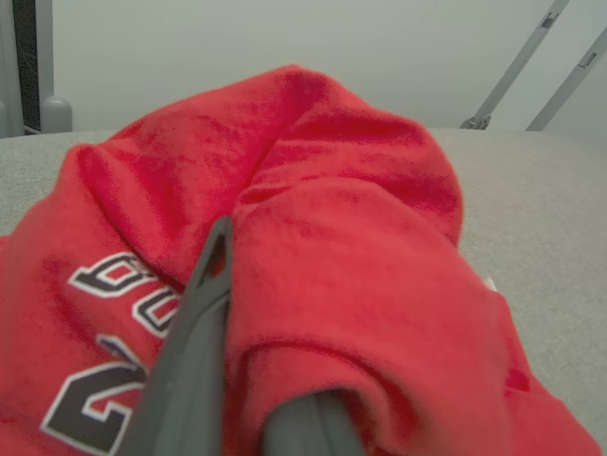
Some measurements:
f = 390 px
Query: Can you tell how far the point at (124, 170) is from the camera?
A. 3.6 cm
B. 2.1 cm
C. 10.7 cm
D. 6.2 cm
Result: C
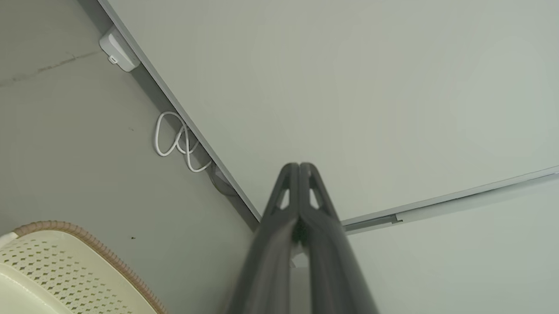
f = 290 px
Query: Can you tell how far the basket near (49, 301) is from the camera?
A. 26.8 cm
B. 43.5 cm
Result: B
